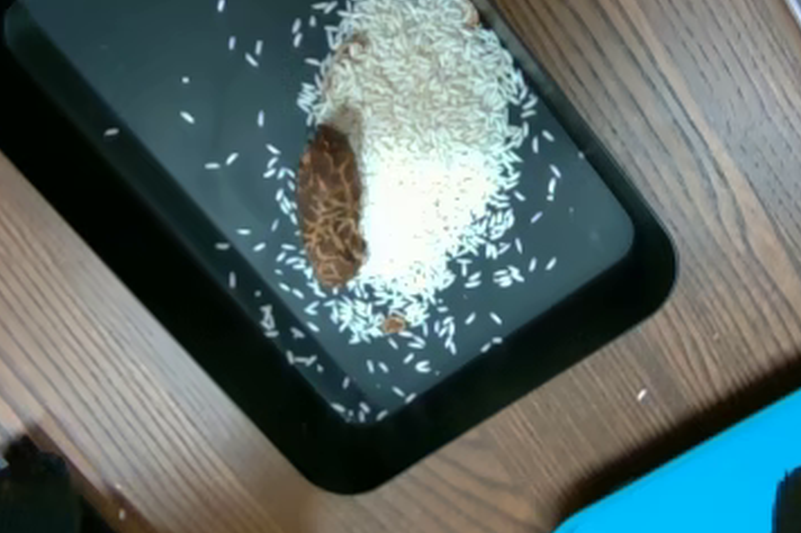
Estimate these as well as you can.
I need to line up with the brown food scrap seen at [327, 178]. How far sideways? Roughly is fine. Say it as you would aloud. Four centimetres left
